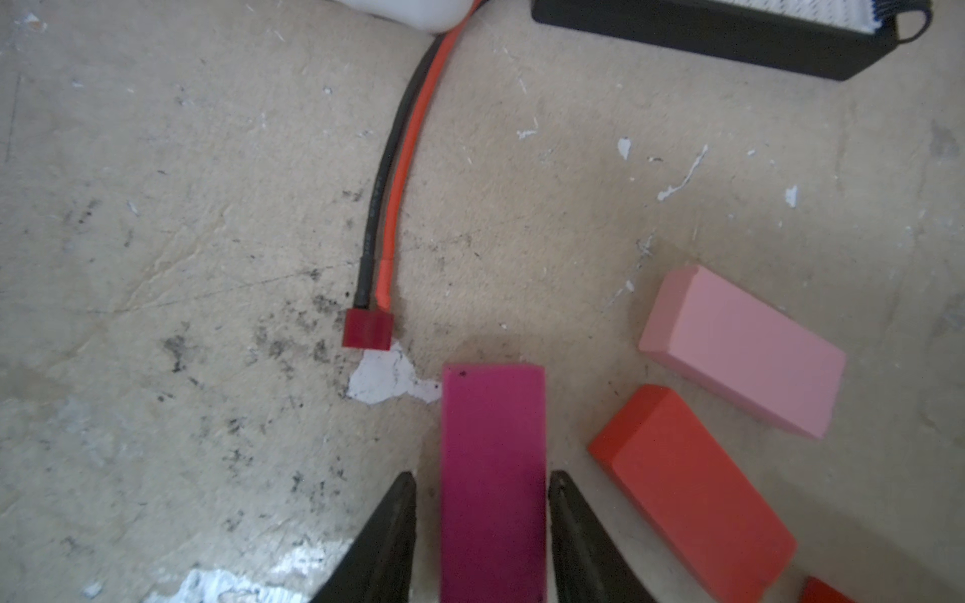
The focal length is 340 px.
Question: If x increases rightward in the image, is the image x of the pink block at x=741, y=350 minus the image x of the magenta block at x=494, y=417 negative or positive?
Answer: positive

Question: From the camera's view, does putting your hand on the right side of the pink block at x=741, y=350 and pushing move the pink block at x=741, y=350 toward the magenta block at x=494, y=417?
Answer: yes

